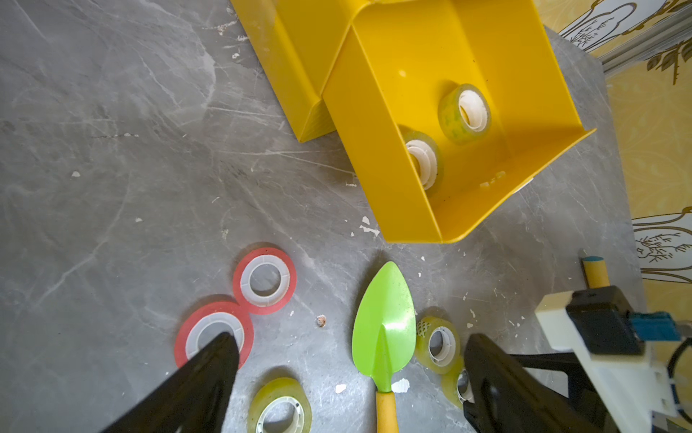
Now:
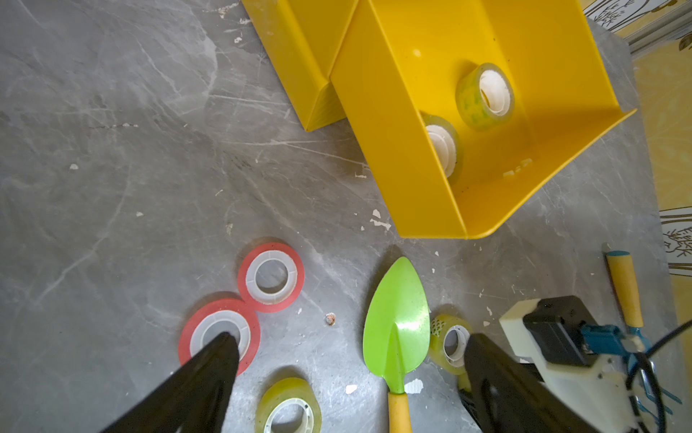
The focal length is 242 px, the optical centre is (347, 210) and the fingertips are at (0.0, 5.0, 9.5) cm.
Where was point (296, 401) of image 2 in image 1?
[288, 399]
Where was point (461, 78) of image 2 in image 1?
[442, 97]
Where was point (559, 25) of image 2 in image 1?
[529, 51]
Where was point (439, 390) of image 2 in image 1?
[424, 389]
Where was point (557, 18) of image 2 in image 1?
[527, 45]
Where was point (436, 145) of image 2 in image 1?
[417, 158]
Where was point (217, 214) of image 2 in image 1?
[213, 220]
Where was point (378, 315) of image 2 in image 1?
[367, 317]
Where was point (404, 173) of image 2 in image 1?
[388, 184]
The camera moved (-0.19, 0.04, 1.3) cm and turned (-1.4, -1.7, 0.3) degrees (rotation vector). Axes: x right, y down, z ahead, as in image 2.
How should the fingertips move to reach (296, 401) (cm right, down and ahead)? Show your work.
In image 1: (288, 399)
Lens distortion: small
Without the rotation = (288, 399) rotated by (1.4, 1.7, -0.3) degrees = (298, 389)
Parallax in y = 389 - 401 = -12 px
Pixels from centre = 389 - 210 = 179 px
Depth = (focal length * move down - pixels from centre * move ahead) / parallax = (242 * 0.04 - 179 * 1.3) / (-12) = (9.68 - 232.7) / (-12) = -223.02 / (-12) = 18.6 cm
Right of the camera: about -3.9 cm
Down from the camera: about 13.8 cm
From the fingertips = (right, down, depth) - fingertips = (-3.9, 13.8, 18.6) - (0.0, 5.0, 9.5) = (-3.9, 8.8, 9.1) cm
Between the fingers? no
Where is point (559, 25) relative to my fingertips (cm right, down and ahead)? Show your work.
In image 1: (529, 51)
Lens distortion: small
Without the rotation = (529, 51) rotated by (1.4, 1.7, -0.3) degrees = (543, 37)
Parallax in x = 543 - 559 = -16 px
Pixels from centre = 543 - 347 = 196 px
Depth = (focal length * move right - pixels from centre * move ahead) / parallax = (242 * (-0.19) - 196 * 1.3) / (-16) = (-45.98 - 254.8) / (-16) = -300.78 / (-16) = 18.8 cm
Right of the camera: about 16.6 cm
Down from the camera: about -13.5 cm
From the fingertips = (right, down, depth) - fingertips = (16.6, -13.5, 18.8) - (0.0, 5.0, 9.5) = (16.6, -18.5, 9.3) cm
Between the fingers? no
